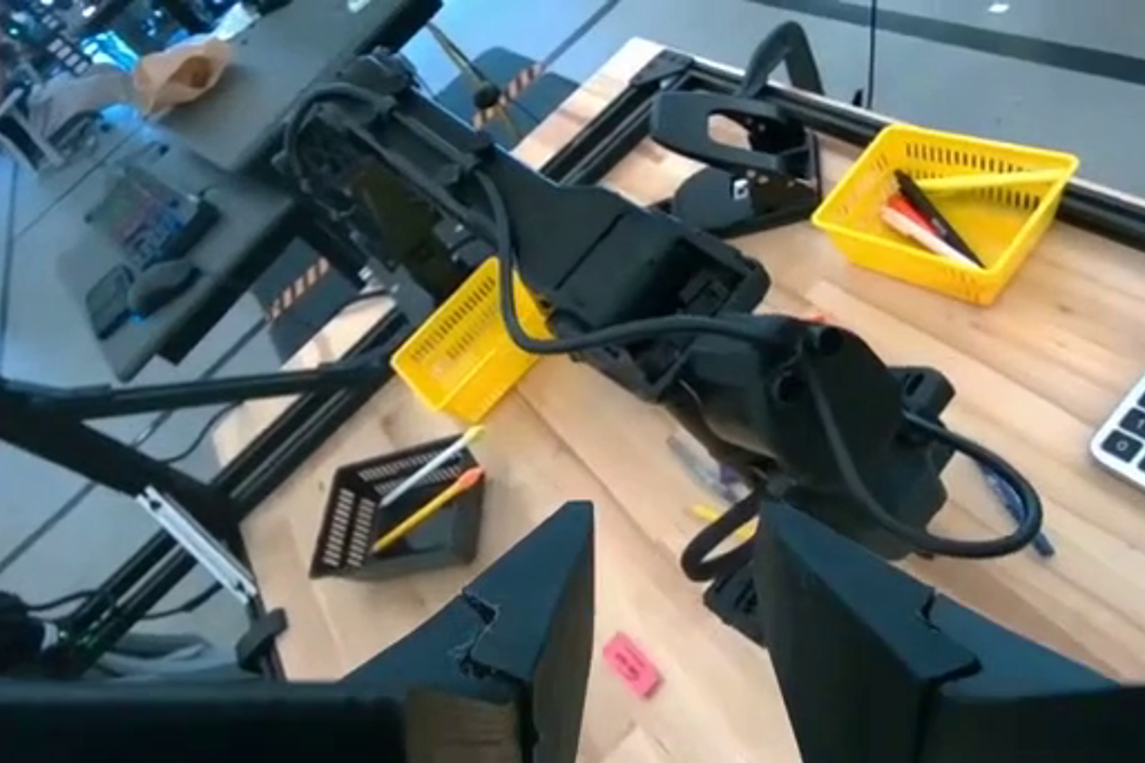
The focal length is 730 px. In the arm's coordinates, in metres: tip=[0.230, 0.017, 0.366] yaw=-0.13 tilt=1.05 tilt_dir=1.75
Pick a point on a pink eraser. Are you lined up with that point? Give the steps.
Pink eraser: pixel (623, 654)
Going straight down, the gripper lands: below the picture
Error right in the picture ≈ -0.202 m
Error up in the picture ≈ 0.104 m
Picture right, in the arm's axes = (cos(yaw), sin(yaw)) = (cos(-0.13), sin(-0.13)) = (0.992, -0.130)
Picture up, in the arm's axes = (-sin(yaw), cos(yaw)) = (0.130, 0.992)
Move = error right × picture right + error up × picture up = -0.202 × (0.992, -0.130) + 0.104 × (0.130, 0.992) = (-0.187, 0.129) m
Goal = tip + move = (0.230, 0.017) + (-0.187, 0.129) = (0.043, 0.146) m
Distance to move = √((-0.187)² + 0.129²) = 0.227 m
Lined up (within 0.02 m)? 0.227 ≥ 0.02, so no
